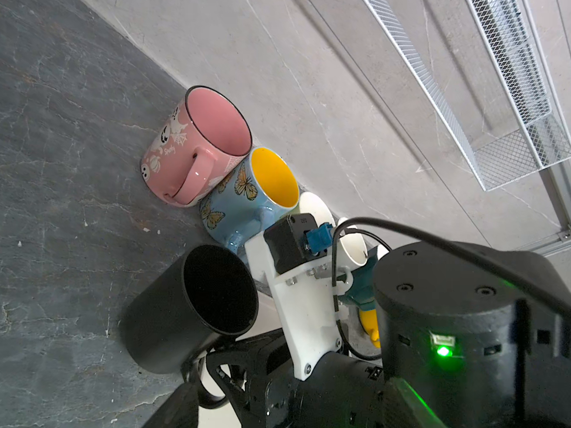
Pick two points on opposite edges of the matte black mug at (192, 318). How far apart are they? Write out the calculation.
Physical size ~ 6.9 cm
Endpoints: (161, 273), (211, 345)
Apparent size = sqrt((211 - 161)**2 + (345 - 273)**2) = 88 px
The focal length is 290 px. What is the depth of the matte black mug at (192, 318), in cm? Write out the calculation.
Distance = focal length * physical size / apparent size = 290 * 6.9 / 88 = 22.7 cm
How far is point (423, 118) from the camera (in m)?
0.561
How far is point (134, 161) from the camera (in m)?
0.363
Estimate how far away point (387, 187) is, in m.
0.684
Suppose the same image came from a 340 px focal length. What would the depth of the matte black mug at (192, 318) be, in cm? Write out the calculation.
Distance = focal length * physical size / apparent size = 340 * 6.9 / 88 = 26.7 cm
